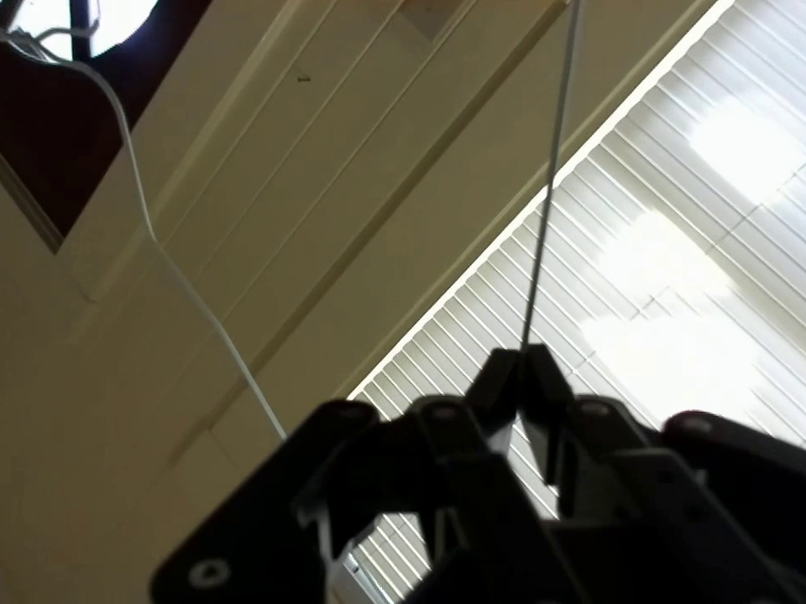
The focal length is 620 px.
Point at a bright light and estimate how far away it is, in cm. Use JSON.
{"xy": [741, 143], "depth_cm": 67.6}
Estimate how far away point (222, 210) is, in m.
0.97
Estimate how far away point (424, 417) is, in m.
0.12
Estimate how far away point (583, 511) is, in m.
0.11
